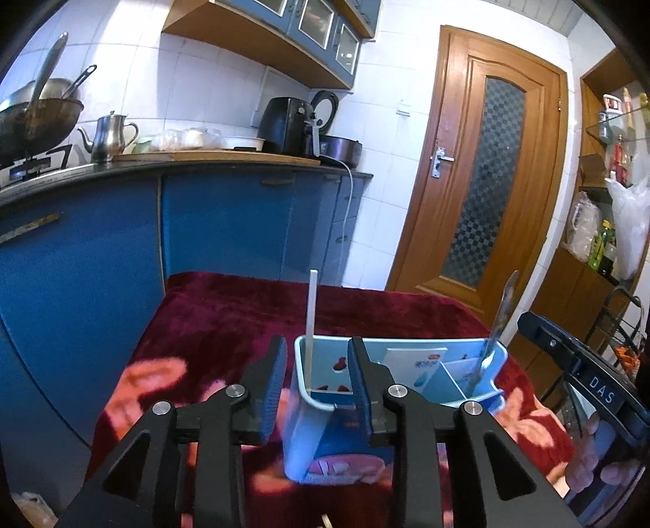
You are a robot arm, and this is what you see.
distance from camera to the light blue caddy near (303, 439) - 128 mm
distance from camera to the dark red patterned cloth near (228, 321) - 319 mm
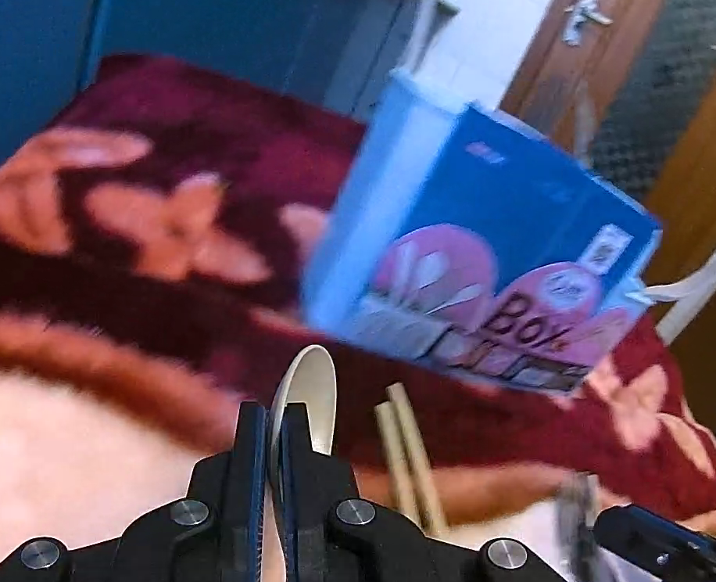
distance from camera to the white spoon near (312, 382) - 134 mm
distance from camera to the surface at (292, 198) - 303 mm
